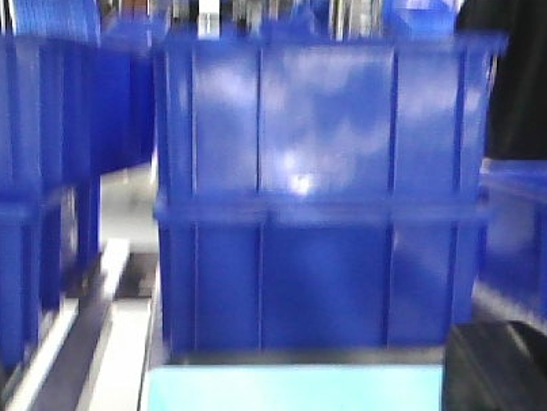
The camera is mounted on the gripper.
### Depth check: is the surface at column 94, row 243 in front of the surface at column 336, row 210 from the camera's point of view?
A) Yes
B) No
B

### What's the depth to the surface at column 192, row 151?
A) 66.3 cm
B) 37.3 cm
A

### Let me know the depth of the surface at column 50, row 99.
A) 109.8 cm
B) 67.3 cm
B

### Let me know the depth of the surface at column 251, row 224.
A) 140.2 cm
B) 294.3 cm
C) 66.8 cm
C

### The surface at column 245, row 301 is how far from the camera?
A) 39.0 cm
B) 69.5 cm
B

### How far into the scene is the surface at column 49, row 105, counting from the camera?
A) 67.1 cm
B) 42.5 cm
A

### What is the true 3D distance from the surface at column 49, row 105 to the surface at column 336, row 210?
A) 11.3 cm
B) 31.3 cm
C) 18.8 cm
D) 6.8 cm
B

